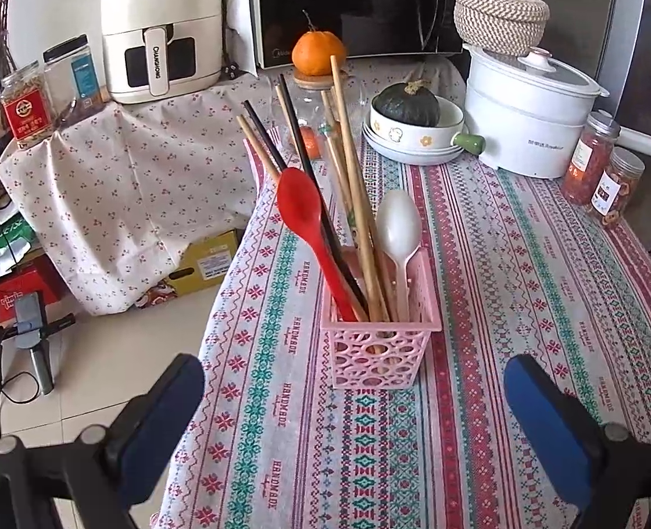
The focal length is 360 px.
Measured in 3D, the distance from point (x=489, y=123) to point (x=89, y=137) is 68 centimetres.
From the viewpoint of this photo, point (x=82, y=118) is 50 centimetres away.
The vector from point (x=56, y=247) to point (x=238, y=435) has a length of 60 centimetres.
From the camera's viewpoint, the farther of point (x=56, y=247) and point (x=238, y=435) is point (x=56, y=247).
